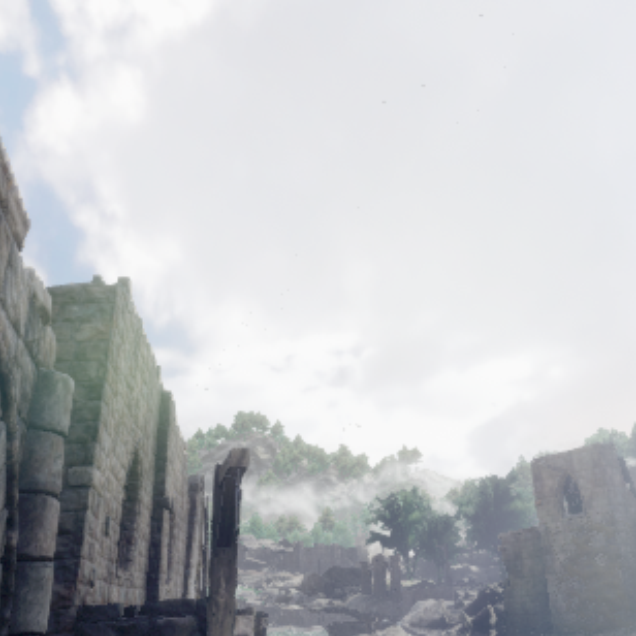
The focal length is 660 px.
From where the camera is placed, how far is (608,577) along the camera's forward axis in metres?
38.9

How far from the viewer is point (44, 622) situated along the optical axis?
262 inches

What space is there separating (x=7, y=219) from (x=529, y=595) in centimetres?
4774

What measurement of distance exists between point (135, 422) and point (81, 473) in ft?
19.7

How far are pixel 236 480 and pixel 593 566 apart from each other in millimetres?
40478

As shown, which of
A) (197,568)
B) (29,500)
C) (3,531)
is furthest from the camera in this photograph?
(197,568)

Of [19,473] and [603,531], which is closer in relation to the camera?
[19,473]

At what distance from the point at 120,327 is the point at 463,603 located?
48.4 m

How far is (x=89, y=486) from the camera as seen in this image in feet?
37.0

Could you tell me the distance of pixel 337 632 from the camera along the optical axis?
213 ft

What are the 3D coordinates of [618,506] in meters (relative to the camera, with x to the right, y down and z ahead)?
(19.67, 12.29, 40.30)

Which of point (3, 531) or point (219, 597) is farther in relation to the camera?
point (219, 597)

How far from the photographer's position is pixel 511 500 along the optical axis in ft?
251

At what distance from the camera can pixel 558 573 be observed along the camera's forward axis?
4207cm

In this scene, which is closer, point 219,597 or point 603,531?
point 219,597

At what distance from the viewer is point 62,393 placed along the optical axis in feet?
24.3

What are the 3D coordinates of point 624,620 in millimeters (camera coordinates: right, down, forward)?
(18722, 18371, 37428)

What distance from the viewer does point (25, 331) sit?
22.1ft

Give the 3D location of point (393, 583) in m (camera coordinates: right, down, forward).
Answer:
(8.38, 28.00, 68.77)

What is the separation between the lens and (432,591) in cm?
6043

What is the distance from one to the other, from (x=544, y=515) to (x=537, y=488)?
1903 mm

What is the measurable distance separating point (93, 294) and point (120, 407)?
143 inches

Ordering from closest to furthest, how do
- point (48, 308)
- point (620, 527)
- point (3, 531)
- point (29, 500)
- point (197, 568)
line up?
point (3, 531) → point (29, 500) → point (48, 308) → point (197, 568) → point (620, 527)
